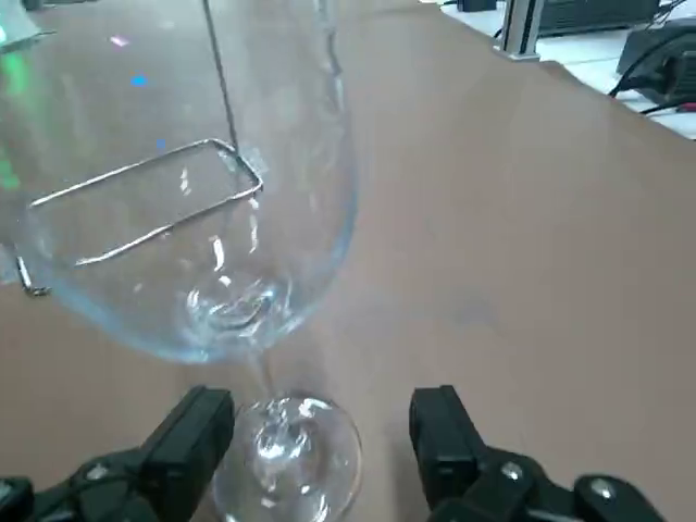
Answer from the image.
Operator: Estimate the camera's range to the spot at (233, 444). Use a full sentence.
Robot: The photo places the spot at (233, 444) at a depth of 20 cm.
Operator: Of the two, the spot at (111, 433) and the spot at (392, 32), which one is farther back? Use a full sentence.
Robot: Of the spot at (111, 433) and the spot at (392, 32), the more remote from the camera is the spot at (392, 32).
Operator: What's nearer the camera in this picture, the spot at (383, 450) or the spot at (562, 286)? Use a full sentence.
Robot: Of the spot at (383, 450) and the spot at (562, 286), the shallower in depth is the spot at (383, 450).
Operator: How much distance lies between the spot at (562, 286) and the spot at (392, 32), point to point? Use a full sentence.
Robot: The distance from the spot at (562, 286) to the spot at (392, 32) is 73 cm.
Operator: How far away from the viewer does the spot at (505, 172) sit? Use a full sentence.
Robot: Relative to the camera, the spot at (505, 172) sits at a depth of 38 cm.
